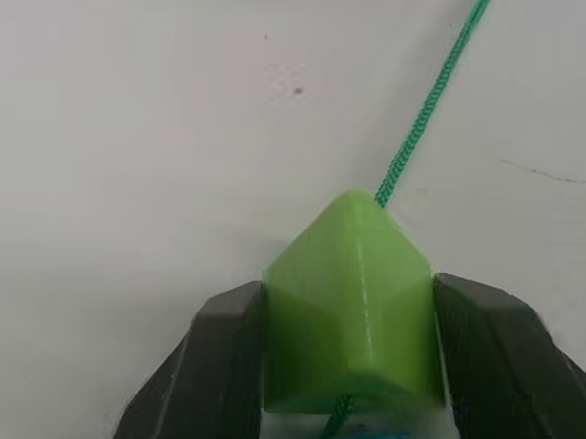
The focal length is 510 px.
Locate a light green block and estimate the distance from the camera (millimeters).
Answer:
(349, 327), 76 millimeters

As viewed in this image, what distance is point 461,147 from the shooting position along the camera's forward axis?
0.11 metres

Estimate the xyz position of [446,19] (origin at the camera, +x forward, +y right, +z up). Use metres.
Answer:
(0.125, 0.037, 0.048)

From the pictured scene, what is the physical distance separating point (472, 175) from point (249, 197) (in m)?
0.05

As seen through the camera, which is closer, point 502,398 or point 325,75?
point 502,398

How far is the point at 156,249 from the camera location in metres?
0.12

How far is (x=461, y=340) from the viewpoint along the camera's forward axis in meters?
0.08

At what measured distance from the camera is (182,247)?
0.382 feet

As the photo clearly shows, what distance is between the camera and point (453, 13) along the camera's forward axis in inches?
4.93

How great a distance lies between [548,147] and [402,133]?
3.2 centimetres

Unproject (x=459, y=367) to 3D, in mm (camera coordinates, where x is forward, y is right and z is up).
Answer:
(80, 27, -24)

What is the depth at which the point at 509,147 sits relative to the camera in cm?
11.3

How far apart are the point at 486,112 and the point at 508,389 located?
0.07 metres

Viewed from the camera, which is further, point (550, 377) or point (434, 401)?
point (434, 401)

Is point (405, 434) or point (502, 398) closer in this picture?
point (502, 398)

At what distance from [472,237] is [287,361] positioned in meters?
0.05

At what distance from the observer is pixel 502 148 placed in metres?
0.11

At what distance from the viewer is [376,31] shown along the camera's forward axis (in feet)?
0.42
